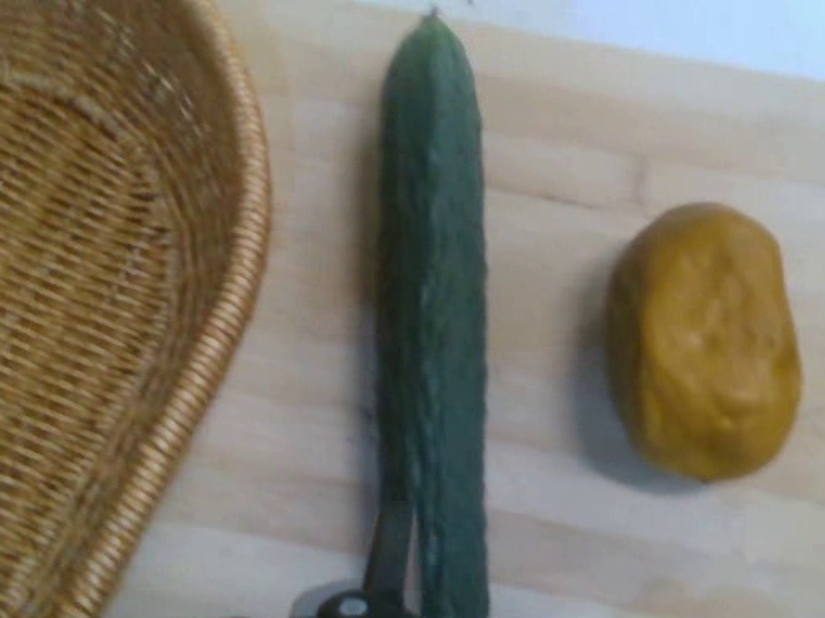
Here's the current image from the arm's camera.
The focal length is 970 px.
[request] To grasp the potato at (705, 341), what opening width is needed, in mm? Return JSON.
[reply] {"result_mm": 61}
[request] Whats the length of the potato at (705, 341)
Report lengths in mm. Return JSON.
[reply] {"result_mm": 92}
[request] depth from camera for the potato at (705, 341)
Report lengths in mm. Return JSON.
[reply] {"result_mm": 306}
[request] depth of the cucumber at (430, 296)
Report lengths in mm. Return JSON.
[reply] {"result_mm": 322}
